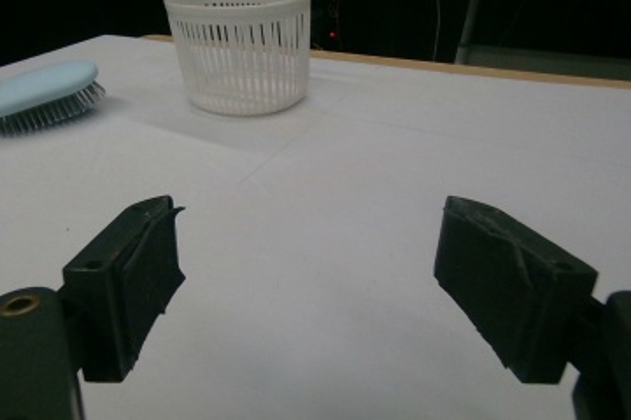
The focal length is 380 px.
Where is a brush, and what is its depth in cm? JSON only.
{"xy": [30, 102], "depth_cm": 33.6}
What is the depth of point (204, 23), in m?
0.30
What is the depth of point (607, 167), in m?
0.26
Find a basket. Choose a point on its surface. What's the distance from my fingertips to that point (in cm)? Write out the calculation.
Where the fingertips would meet: at (306, 231), depth ~ 11.2 cm
Basket: at (242, 39), depth ~ 30.4 cm
Ahead = object depth - fingertip depth = 30.4 - 11.2 = 19.2 cm
Right of the fingertips ~ -3.6 cm
Down from the fingertips ~ -14.3 cm
Distance = sqrt(ahead**2 + right**2 + down**2) = sqrt(19.2**2 + (-3.6)**2 + (-14.3)**2) = 24.2 cm
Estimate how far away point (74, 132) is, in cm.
35.1
